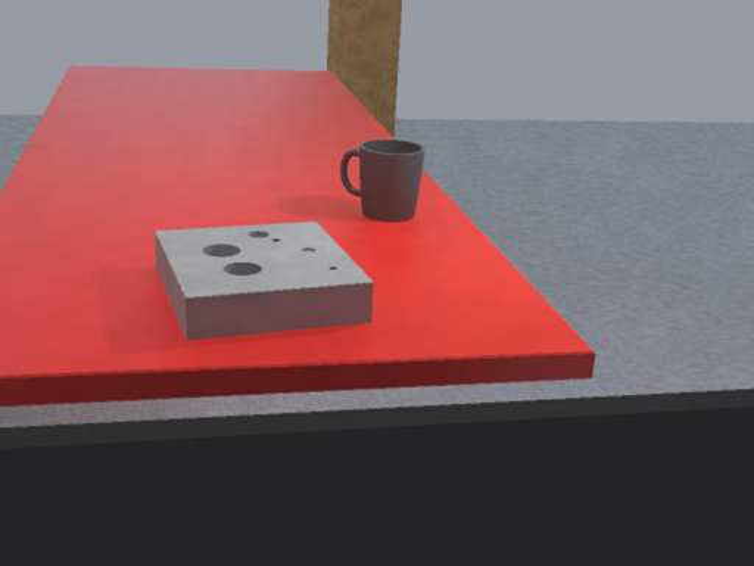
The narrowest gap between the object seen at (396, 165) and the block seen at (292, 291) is 16.1 cm.
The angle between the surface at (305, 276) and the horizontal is 0°.
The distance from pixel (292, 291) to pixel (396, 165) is 36.9 cm.
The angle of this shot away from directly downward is 69°.
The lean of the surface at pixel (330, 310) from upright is 0°.
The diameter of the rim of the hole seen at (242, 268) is 3.8 cm.
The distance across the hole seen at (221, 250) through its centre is 4.0 cm.
